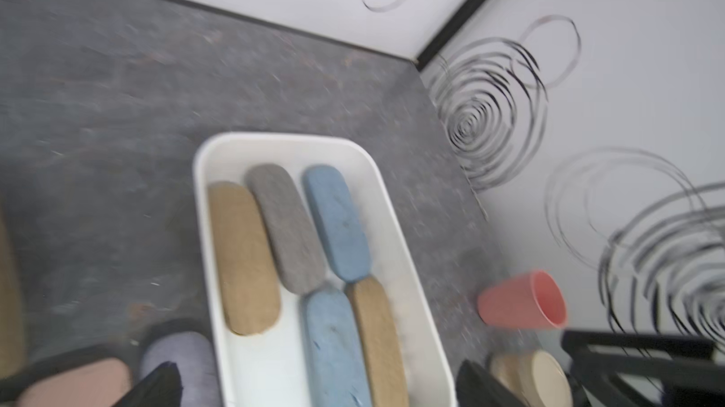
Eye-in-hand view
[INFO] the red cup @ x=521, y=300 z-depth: 45.0 centimetres
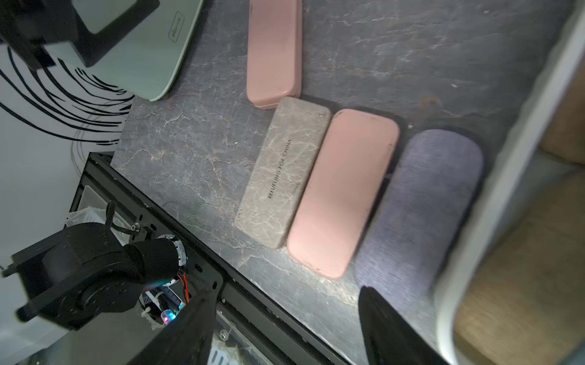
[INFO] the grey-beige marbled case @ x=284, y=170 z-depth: 23.1 centimetres
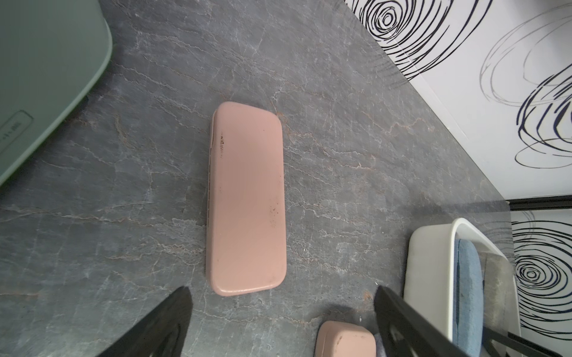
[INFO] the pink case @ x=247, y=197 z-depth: 18.2 centimetres
